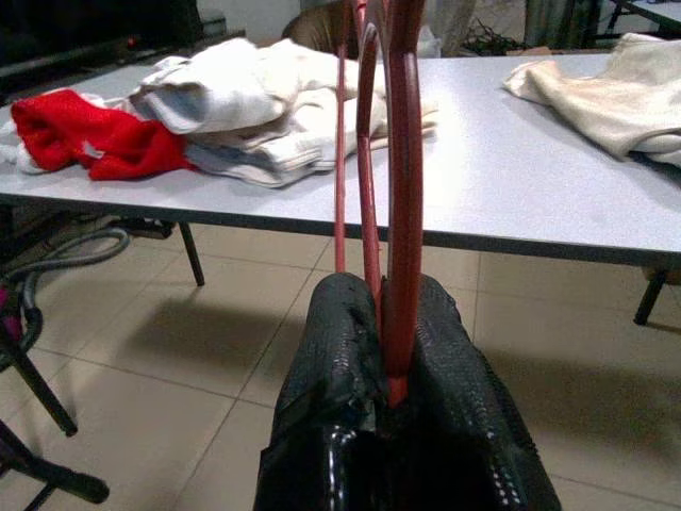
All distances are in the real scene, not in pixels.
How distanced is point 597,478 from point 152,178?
0.996 metres

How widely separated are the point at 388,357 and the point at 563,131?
53.4cm

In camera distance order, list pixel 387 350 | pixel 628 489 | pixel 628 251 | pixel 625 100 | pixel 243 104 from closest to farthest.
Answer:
1. pixel 387 350
2. pixel 628 251
3. pixel 243 104
4. pixel 625 100
5. pixel 628 489

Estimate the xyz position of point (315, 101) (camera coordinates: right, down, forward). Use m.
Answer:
(-0.026, -0.178, 0.501)

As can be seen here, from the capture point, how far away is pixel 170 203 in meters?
0.422

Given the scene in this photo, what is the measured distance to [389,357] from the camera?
0.065m

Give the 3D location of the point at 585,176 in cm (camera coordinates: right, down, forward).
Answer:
(23.8, -7.4, 40.6)

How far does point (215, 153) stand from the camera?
488mm

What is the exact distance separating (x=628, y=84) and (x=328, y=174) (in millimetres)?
463

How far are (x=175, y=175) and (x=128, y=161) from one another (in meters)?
0.056

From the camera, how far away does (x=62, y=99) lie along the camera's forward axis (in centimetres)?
53.0

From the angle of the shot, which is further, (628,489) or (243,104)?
(628,489)

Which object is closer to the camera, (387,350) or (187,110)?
(387,350)

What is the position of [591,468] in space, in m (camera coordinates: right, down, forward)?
(0.527, 0.447, 0.882)

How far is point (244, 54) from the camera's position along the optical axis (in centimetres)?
46.2

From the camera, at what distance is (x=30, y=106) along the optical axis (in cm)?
49.7

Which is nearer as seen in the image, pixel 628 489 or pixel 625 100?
pixel 625 100

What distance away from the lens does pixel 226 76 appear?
1.350ft

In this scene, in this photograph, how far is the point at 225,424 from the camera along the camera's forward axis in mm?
1023

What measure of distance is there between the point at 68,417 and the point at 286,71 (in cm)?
101.7

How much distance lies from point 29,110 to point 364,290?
0.578m

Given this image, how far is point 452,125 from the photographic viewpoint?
547 millimetres

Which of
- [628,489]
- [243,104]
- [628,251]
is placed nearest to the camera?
[628,251]
